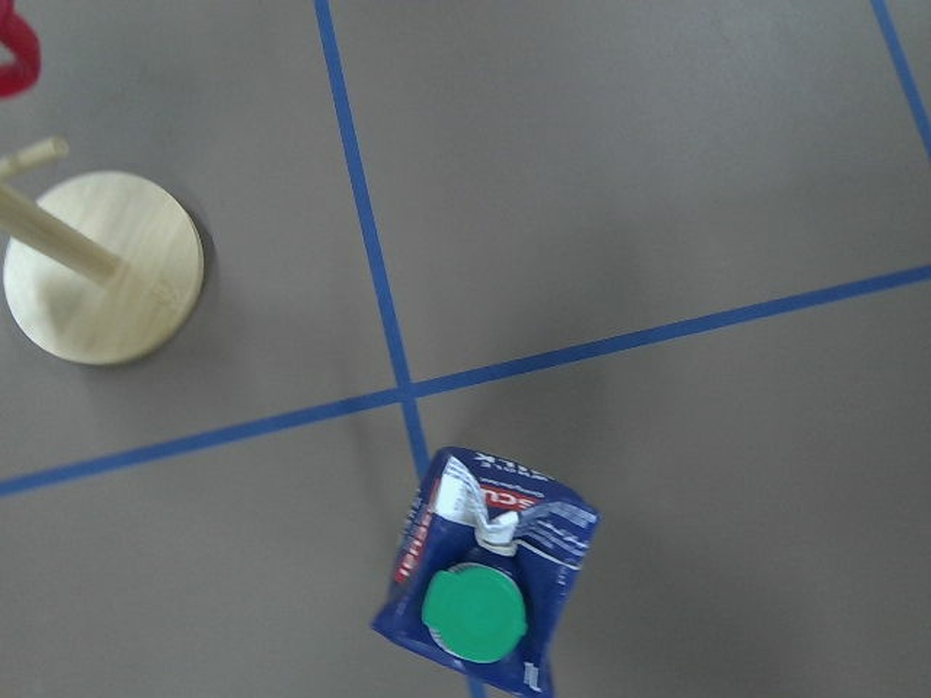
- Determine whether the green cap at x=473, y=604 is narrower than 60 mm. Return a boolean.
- true
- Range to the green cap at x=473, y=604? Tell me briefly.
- About 229 mm from the camera.
